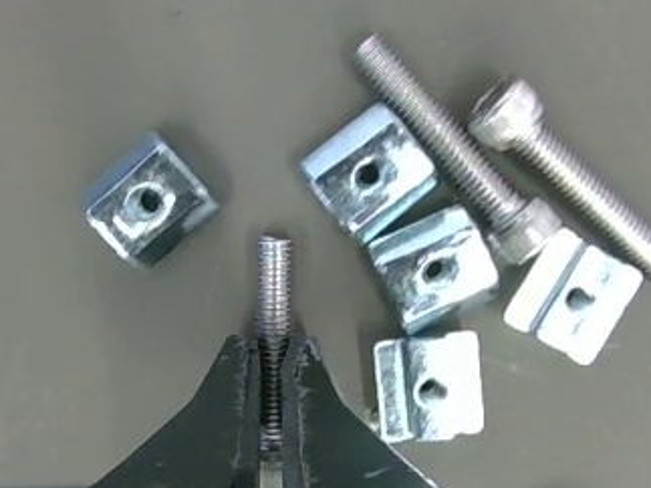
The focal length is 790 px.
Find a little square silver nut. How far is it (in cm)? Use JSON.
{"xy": [148, 202], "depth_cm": 14.5}
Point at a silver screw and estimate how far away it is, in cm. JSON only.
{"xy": [506, 122], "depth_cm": 13.7}
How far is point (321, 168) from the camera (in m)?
0.143
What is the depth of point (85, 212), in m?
0.148
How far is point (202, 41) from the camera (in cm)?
14.4
